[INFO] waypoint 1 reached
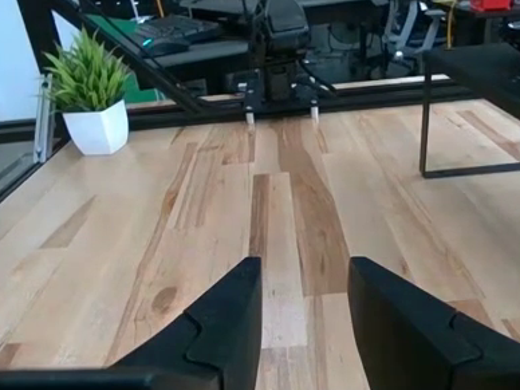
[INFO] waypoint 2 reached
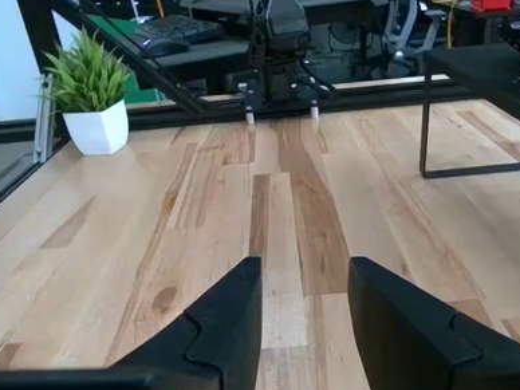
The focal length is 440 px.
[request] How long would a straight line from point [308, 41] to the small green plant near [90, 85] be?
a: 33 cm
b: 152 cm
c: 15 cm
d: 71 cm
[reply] a
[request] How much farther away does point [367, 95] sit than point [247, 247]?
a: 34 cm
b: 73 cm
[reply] a
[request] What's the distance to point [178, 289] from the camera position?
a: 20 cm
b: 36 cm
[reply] b
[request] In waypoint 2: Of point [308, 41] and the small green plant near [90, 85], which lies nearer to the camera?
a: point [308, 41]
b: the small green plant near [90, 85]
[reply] b
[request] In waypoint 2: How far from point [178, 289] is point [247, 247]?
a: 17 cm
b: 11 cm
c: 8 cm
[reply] c
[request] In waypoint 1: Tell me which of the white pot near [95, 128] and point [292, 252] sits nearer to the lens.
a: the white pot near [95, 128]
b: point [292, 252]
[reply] b
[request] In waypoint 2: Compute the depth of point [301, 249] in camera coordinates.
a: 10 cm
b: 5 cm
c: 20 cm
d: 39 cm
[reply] d
